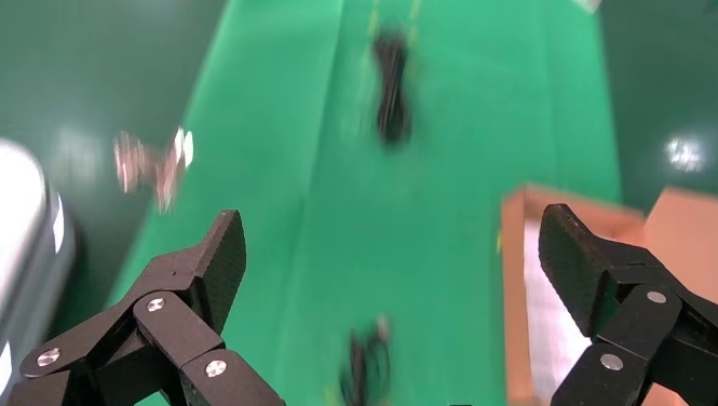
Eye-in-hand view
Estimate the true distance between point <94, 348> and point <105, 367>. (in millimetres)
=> Approx. 4 millimeters.
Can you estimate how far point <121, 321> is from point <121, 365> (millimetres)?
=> Approx. 10 millimeters.
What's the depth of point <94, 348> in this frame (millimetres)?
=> Approx. 90 millimeters.
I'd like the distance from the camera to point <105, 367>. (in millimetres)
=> Approx. 90 millimeters.
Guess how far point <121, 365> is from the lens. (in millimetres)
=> Approx. 93 millimeters.
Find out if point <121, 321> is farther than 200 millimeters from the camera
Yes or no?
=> No.
